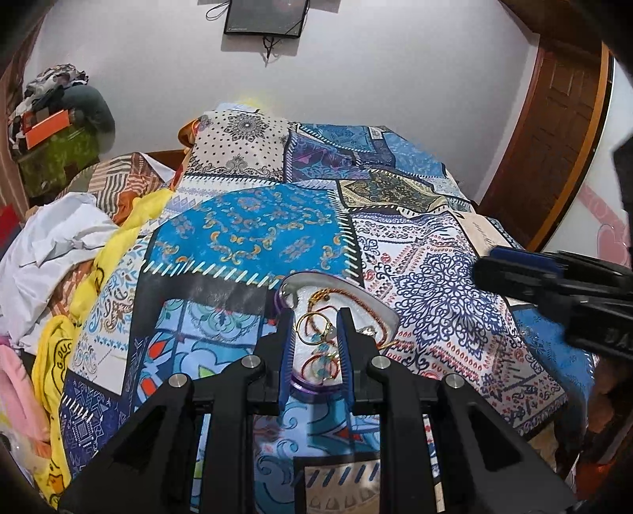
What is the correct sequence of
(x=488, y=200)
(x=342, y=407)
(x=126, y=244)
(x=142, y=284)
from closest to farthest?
1. (x=342, y=407)
2. (x=142, y=284)
3. (x=126, y=244)
4. (x=488, y=200)

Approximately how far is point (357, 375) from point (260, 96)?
1.43 m

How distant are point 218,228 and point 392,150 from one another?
0.66 metres

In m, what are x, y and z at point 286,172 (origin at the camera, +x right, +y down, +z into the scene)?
(-0.068, -0.182, 0.513)

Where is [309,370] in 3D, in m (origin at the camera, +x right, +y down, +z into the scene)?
(-0.005, 0.075, 0.146)

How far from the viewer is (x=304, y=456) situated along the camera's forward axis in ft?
0.38

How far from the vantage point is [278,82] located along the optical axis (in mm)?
1083

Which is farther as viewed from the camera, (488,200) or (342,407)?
(488,200)

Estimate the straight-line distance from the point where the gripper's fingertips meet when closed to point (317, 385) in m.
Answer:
0.05

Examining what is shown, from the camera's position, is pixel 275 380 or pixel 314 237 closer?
pixel 275 380

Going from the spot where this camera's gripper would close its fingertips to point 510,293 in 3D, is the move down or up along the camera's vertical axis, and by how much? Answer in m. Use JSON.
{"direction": "up", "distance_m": 0.017}

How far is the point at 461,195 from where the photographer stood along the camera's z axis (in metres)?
0.61

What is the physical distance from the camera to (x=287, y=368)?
82 millimetres

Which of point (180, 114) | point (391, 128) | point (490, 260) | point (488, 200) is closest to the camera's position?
point (490, 260)

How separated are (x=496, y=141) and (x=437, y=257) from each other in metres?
2.18

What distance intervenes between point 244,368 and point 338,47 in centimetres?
149.9

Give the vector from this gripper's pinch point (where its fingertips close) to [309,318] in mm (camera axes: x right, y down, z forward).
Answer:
(-5, 14, 51)

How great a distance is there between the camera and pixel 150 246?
20.5cm

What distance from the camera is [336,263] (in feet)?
0.84

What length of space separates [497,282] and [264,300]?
173 millimetres

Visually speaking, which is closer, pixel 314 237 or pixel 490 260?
pixel 490 260

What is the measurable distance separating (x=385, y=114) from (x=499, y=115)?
3.715ft

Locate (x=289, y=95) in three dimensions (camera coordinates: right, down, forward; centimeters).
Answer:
(-15.6, -89.7, 115.5)

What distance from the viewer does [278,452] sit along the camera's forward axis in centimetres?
11.5

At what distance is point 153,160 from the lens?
26.44 inches

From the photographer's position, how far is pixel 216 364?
156mm

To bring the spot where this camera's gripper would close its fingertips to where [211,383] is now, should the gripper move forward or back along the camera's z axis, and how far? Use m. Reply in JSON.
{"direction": "back", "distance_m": 0.064}
